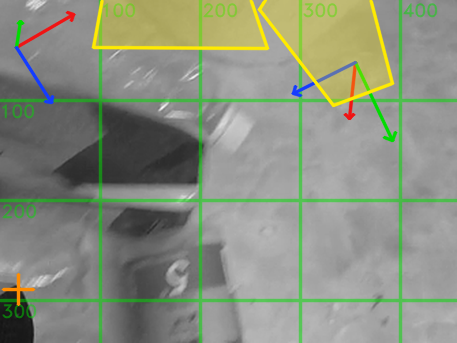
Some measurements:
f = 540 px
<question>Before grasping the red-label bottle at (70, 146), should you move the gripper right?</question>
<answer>No.</answer>
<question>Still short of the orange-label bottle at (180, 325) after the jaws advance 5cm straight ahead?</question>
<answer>Yes.</answer>
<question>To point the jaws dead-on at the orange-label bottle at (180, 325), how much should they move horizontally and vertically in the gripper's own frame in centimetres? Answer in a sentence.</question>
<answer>The move is 5.7cm to the left and 13.7cm down.</answer>
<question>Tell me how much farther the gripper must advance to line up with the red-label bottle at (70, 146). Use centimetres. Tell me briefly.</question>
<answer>About 17.0cm along the axis.</answer>
